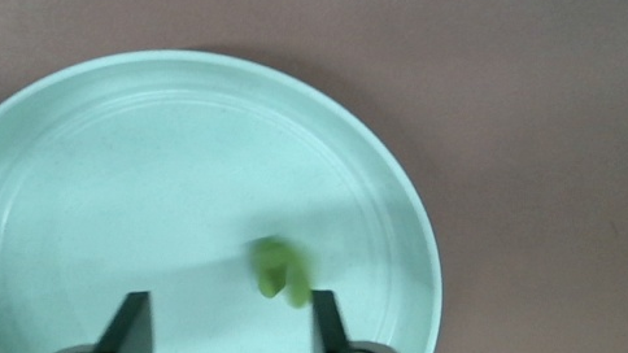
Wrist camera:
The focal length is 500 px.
Q1. What about the plate at column 135, row 170, within 10 centimetres of the jaw tips? True or false?
A1. True

